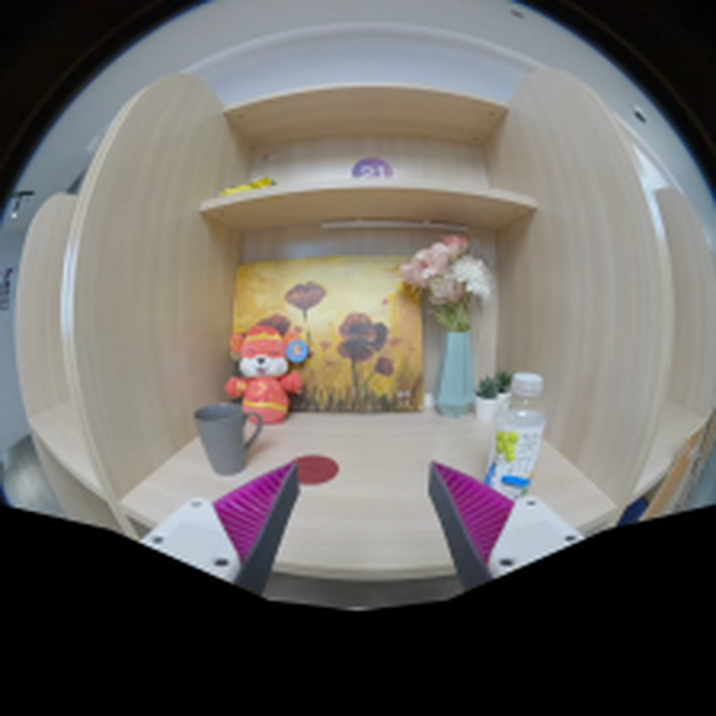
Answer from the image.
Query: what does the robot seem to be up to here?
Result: it looks like the open gripper is getting ready to pick up or move something on the desk, but it's not clear which item.
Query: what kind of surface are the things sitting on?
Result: a light wooden desk
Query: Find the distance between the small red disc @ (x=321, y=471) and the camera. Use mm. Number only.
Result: 426
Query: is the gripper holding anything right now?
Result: no, nothing
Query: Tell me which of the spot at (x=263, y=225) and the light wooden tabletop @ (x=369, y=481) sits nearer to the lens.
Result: light wooden tabletop @ (x=369, y=481)
